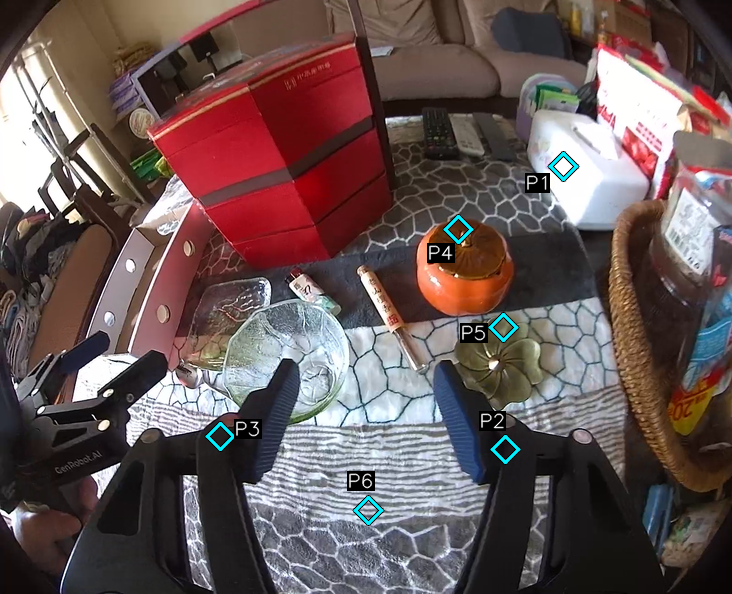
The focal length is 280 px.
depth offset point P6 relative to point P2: 119 millimetres
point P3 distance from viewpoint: 69 millimetres
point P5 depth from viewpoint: 237 millimetres
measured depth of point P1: 251 millimetres
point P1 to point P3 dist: 389 millimetres
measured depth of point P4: 233 millimetres
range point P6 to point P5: 200 millimetres
